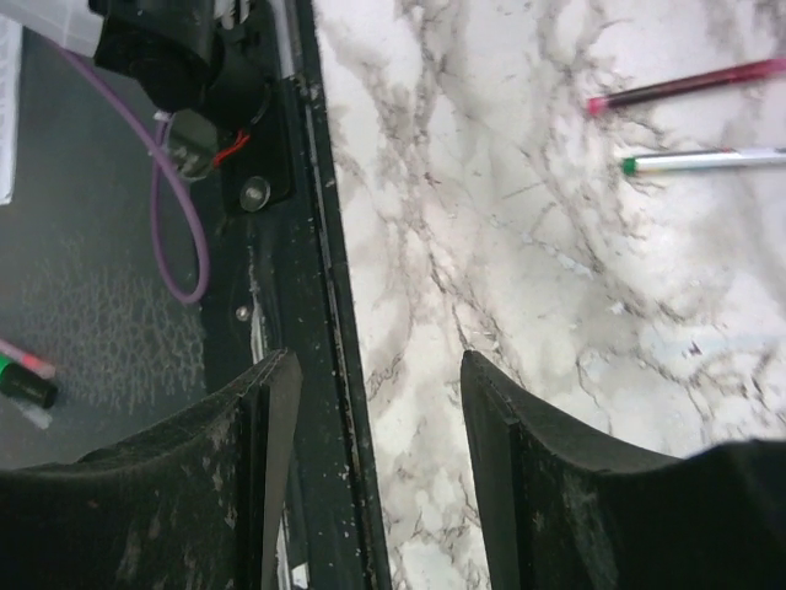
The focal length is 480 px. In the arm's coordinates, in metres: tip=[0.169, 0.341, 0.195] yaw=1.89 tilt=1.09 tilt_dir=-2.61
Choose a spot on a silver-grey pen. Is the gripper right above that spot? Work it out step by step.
Silver-grey pen: at (754, 156)
Spot straight below the gripper: (495, 372)
Gap right in the picture ≈ 0.154 m
Gap up in the picture ≈ 0.116 m
Picture right, in the arm's axes = (cos(yaw), sin(yaw)) = (cos(1.89), sin(1.89)) = (-0.314, 0.949)
Picture up, in the arm's axes = (-sin(yaw), cos(yaw)) = (-0.949, -0.314)
Move = gap right * picture right + gap up * picture up = 0.154 * (-0.314, 0.949) + 0.116 * (-0.949, -0.314) = (-0.158, 0.110) m
Goal = tip + move = (0.169, 0.341) + (-0.158, 0.110) = (0.011, 0.451) m
Length of the move = sqrt((-0.158)^2 + 0.110^2) = 0.193 m
Lined up (within 0.02 m)? 0.193 >= 0.02, so no
